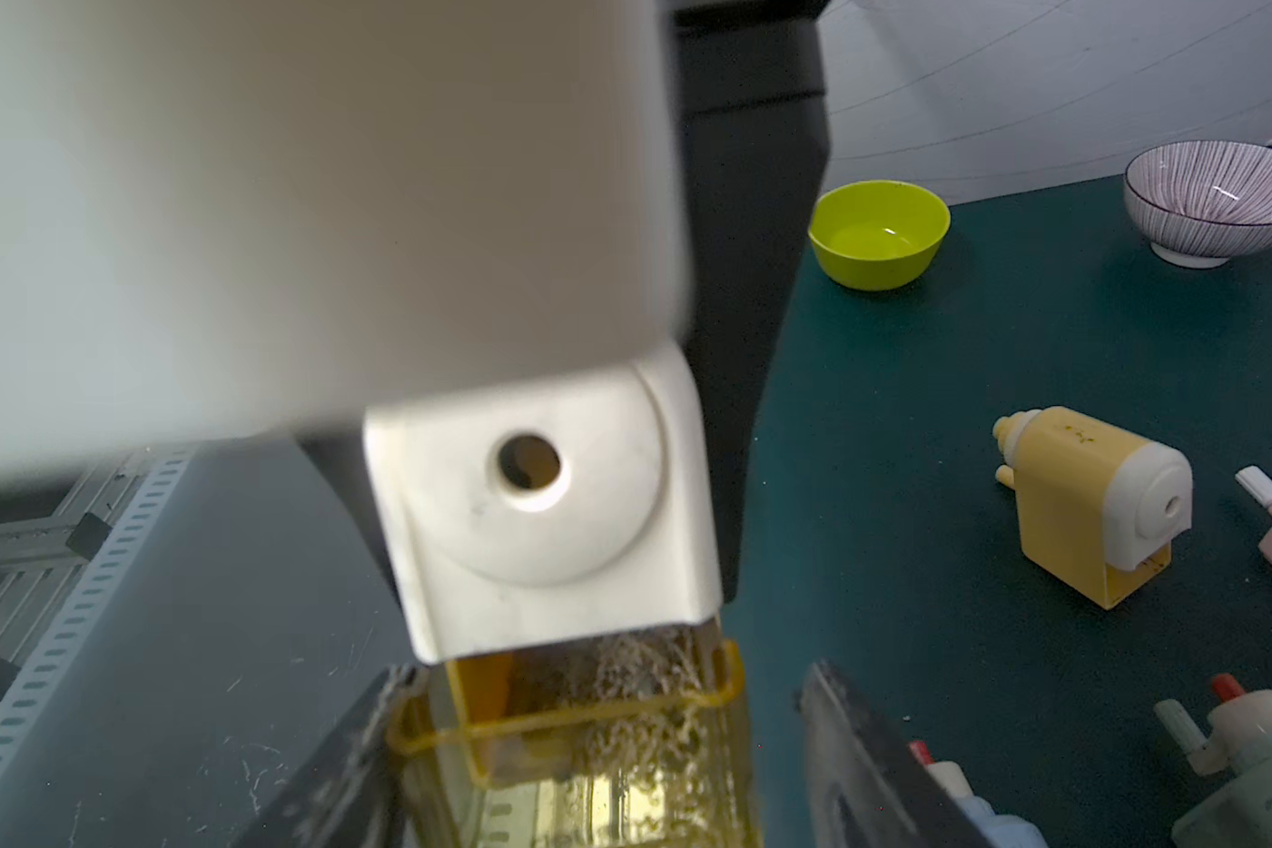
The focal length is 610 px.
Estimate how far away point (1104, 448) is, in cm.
30.1
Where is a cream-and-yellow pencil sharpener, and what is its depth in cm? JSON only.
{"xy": [1102, 484], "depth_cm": 29.4}
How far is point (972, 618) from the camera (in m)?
0.347
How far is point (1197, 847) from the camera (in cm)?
25.5
